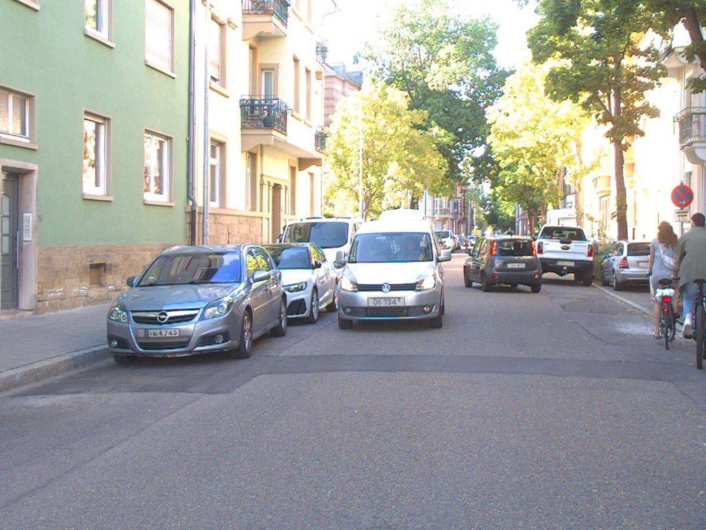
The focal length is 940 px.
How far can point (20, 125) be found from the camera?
631 inches

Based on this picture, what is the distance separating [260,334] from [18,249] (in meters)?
5.34

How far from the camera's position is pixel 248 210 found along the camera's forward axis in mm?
29768

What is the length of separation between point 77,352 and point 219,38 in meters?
16.6

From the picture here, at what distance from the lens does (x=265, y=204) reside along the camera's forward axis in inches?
1252

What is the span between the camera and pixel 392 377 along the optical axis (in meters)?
10.2

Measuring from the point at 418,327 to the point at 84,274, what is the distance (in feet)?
21.6

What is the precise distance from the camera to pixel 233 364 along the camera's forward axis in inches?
456

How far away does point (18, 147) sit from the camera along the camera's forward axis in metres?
15.4

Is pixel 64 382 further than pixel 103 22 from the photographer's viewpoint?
No

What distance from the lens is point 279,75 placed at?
30.8 meters

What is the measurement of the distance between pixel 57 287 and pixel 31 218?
142 centimetres

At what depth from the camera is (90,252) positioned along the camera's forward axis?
18116 millimetres

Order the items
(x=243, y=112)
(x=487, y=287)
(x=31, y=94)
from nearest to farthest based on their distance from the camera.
(x=31, y=94) → (x=487, y=287) → (x=243, y=112)

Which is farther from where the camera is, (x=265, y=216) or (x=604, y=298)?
(x=265, y=216)

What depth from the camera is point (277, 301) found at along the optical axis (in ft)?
46.1

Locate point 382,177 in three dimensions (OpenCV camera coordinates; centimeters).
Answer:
(189, -528, 5934)

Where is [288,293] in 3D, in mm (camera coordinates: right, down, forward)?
(-1056, 435, 15218)

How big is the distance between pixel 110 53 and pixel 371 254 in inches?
261

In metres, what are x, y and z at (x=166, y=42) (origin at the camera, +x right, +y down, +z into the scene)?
(-4.48, -5.09, 22.42)

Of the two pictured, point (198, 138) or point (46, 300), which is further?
point (198, 138)

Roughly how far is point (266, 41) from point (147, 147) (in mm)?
10881

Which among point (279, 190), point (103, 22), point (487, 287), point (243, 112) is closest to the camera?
point (103, 22)
